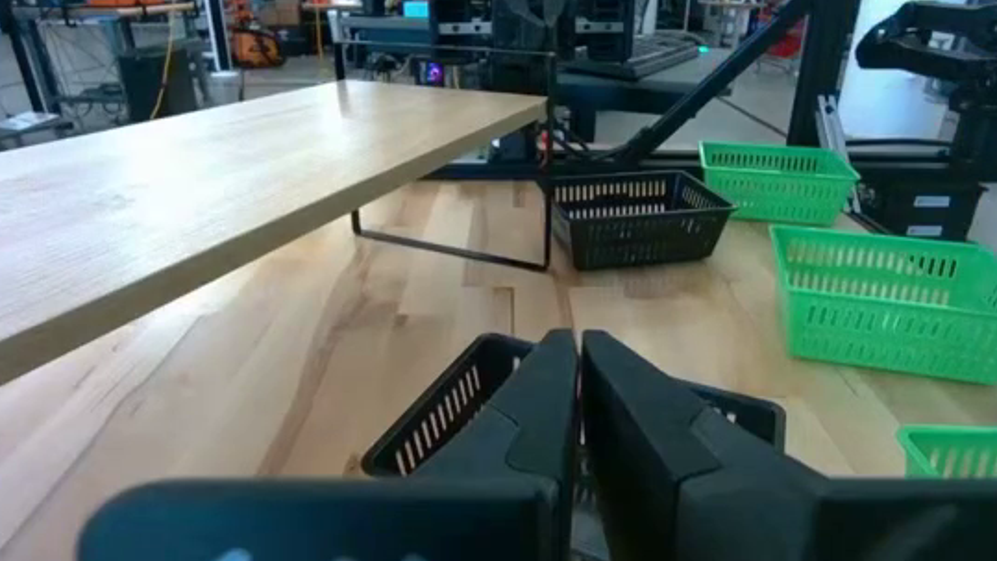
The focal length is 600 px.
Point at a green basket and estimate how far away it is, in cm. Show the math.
Pixel: (785, 182)
Edge pixels: (704, 177), (852, 189)
Size in pixels = √((852 − 704)² + (189 − 177)²) = 148 px
Real size ≈ 15.1 cm
Depth = focal length × real size ÷ size in pixels = 600 × 15.1 ÷ 148 = 61.2 cm
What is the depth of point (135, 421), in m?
0.302
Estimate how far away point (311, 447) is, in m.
0.290
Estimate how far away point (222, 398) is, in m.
0.317
